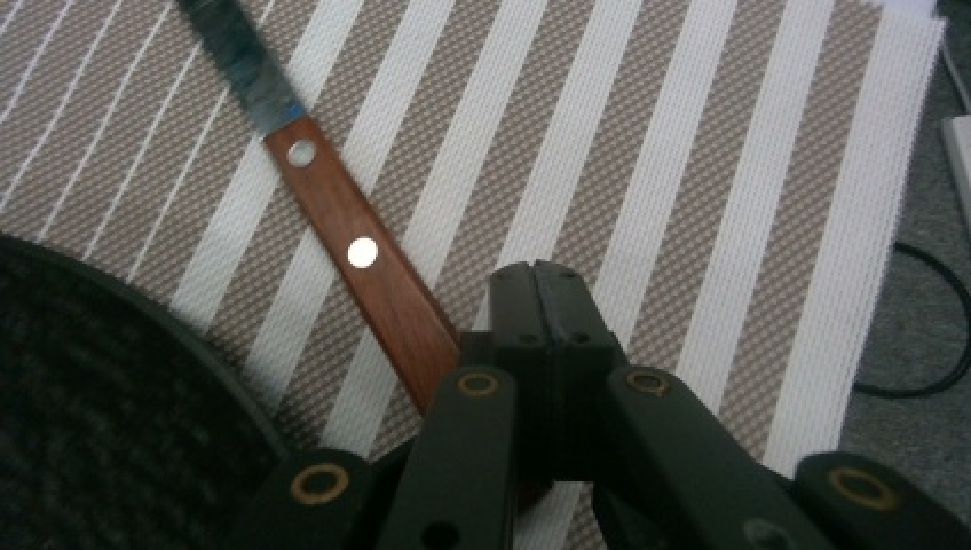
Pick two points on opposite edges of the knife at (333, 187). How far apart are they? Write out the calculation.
True size ≈ 1.3 cm
Edge pixels: (301, 207), (352, 177)
Size in pixels = √((352 - 301)² + (207 - 177)²) = 59 px
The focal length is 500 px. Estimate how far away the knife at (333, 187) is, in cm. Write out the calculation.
Depth = focal length × true size / size in pixels = 500 × 1.3 / 59 = 11.0 cm
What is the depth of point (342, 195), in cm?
11.2
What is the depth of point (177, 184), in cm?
12.0
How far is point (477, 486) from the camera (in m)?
0.052
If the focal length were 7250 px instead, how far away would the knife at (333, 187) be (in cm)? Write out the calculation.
Depth = focal length × true size / size in pixels = 7250 × 1.3 / 59 = 159.7 cm
